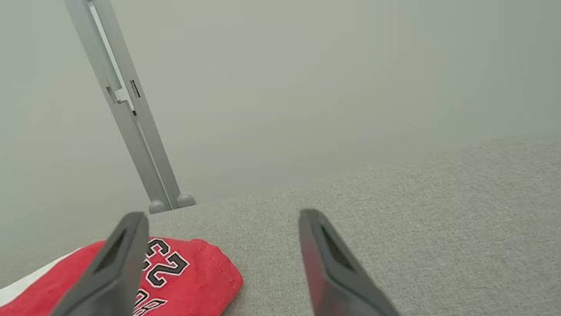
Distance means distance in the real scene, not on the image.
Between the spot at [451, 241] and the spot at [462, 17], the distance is 563 mm.
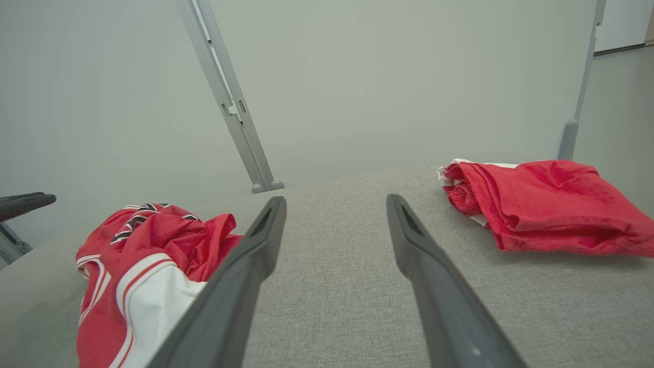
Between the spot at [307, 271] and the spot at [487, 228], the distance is 204 mm.
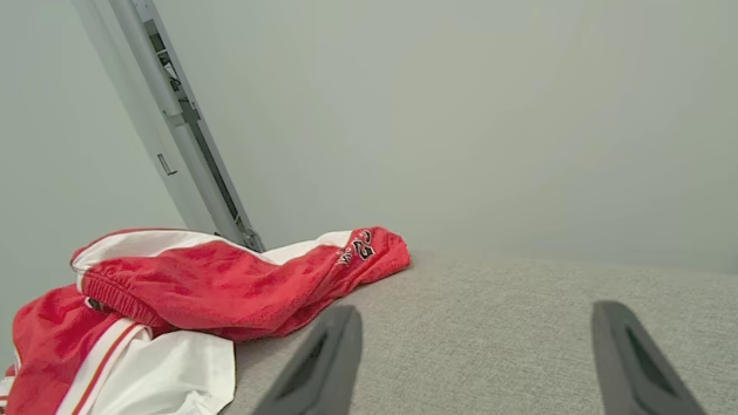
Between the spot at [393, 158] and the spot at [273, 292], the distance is 522 mm.
